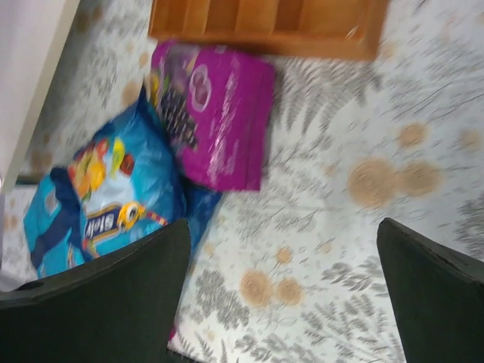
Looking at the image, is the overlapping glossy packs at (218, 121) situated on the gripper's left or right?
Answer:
left
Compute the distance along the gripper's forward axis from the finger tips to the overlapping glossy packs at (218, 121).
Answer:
roughly 0.159 m
